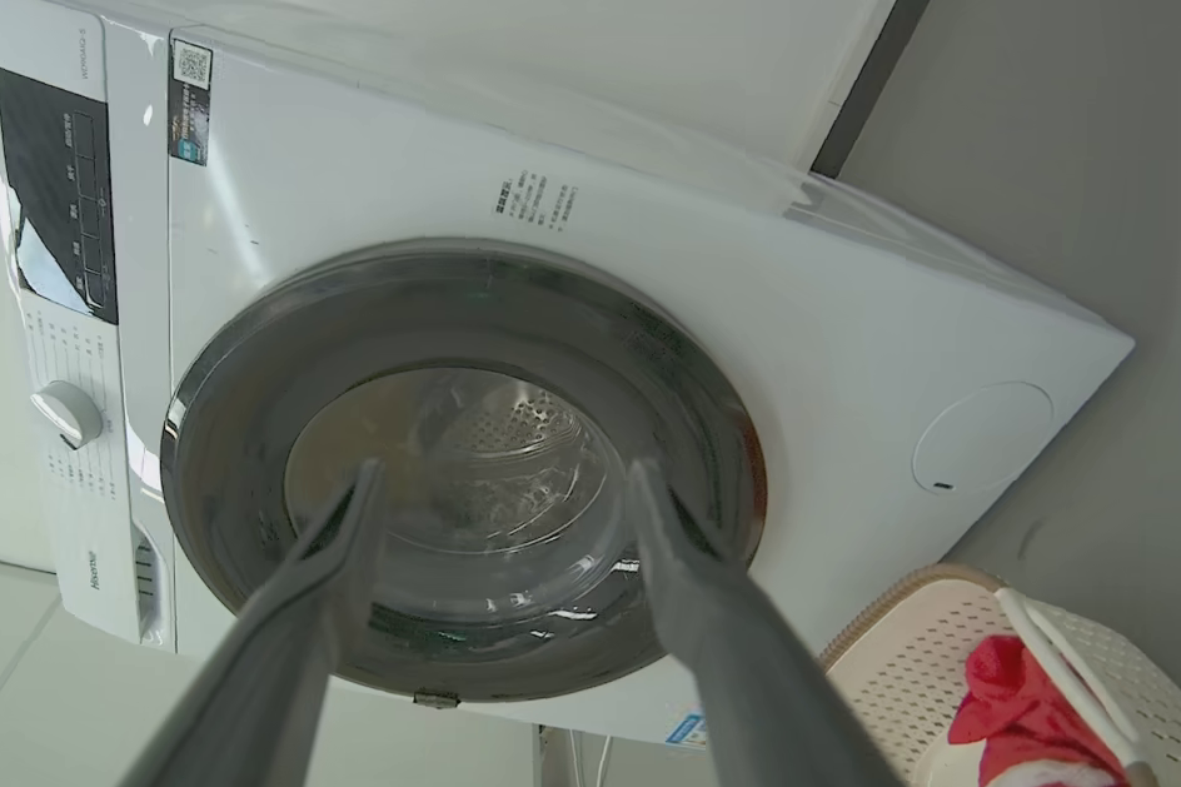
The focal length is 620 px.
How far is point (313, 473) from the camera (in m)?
0.532
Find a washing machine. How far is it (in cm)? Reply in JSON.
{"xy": [358, 260], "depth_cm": 37.5}
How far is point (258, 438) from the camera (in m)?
0.475
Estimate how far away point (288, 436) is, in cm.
48.4
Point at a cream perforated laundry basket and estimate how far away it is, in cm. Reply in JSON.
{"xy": [897, 658], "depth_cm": 51.6}
